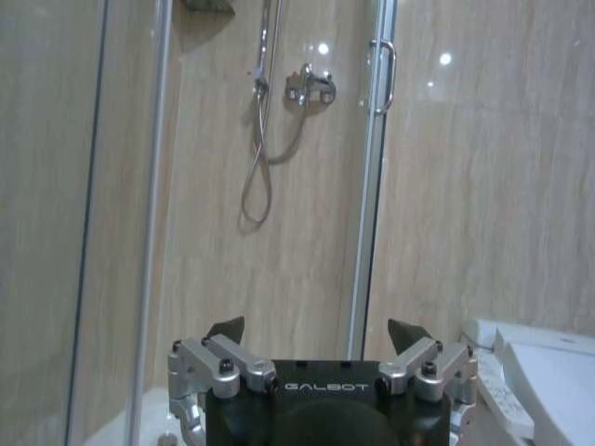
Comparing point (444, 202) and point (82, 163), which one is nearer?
point (82, 163)

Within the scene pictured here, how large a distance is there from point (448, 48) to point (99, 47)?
1.178 meters

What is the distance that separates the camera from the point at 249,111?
1.264 m

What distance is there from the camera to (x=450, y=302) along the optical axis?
1153 millimetres

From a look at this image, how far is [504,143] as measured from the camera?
1.154 metres

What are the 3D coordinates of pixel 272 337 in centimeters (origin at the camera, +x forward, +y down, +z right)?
(121.7, 33.7, -11.3)

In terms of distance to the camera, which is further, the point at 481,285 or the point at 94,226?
the point at 481,285

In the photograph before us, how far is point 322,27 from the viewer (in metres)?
1.249

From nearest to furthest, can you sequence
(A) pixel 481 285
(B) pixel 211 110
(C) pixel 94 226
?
(C) pixel 94 226, (A) pixel 481 285, (B) pixel 211 110

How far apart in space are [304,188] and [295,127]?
191 millimetres

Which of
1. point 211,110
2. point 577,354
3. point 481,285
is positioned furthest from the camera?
point 211,110

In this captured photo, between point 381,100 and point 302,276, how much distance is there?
601mm

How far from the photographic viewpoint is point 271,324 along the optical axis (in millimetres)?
1219

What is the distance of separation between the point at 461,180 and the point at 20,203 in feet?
4.184

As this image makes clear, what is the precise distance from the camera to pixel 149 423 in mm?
1116

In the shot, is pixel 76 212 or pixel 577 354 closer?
pixel 76 212

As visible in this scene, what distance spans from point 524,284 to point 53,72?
1439 millimetres

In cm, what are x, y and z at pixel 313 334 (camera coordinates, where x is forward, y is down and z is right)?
(119.7, 32.3, 5.0)

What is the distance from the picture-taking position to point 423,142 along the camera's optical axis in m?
1.189

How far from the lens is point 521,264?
113.1cm

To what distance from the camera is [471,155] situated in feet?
3.828

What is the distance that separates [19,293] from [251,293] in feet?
2.580

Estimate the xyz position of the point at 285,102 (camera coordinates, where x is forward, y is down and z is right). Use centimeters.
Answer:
(125.1, -37.9, -6.2)
